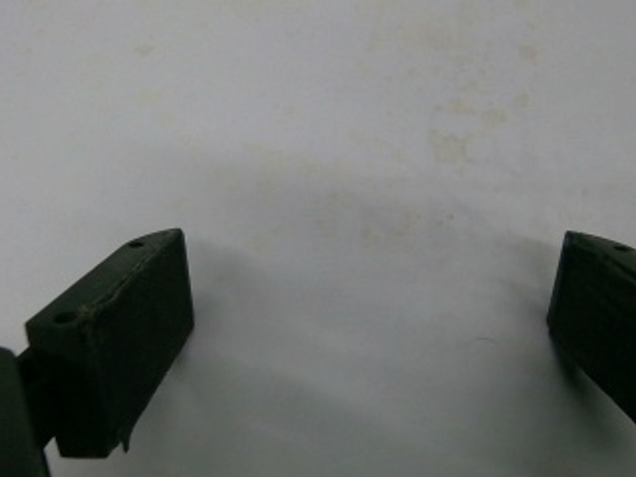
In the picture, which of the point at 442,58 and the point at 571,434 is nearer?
the point at 571,434

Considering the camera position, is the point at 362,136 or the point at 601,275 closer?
the point at 601,275

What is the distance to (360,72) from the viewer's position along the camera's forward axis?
14.6cm

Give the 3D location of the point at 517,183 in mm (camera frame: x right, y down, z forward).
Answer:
(61, -17, 129)

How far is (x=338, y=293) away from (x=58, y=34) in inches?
5.39

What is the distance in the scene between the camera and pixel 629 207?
0.13 metres

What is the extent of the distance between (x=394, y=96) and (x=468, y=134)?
27mm

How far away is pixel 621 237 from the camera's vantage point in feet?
0.40

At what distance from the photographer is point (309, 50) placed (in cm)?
15.0

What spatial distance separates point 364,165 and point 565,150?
0.06 meters

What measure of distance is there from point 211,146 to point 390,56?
69 millimetres

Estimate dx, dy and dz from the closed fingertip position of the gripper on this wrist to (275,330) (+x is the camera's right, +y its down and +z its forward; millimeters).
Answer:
(-25, 19, 6)

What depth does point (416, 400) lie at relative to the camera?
111 millimetres

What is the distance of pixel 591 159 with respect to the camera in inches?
5.19

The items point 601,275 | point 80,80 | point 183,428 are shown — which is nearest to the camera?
point 601,275

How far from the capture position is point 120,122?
0.14 meters

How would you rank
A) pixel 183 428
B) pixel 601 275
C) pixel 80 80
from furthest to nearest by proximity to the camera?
1. pixel 80 80
2. pixel 183 428
3. pixel 601 275

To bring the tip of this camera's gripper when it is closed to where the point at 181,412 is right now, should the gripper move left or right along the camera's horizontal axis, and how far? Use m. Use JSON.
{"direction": "left", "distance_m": 0.047}

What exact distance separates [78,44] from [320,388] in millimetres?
144

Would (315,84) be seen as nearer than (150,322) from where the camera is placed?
No

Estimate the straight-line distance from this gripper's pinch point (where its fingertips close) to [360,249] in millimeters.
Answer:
13

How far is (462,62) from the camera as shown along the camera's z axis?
0.15m

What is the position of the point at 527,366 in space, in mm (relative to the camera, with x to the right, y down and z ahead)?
(56, 34, 112)

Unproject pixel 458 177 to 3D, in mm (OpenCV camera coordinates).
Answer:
(43, -19, 131)

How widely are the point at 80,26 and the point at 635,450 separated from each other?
0.21 metres

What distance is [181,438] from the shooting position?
0.358 ft

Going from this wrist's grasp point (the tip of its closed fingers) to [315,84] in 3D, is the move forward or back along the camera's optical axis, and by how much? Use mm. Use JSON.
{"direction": "forward", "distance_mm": 33}
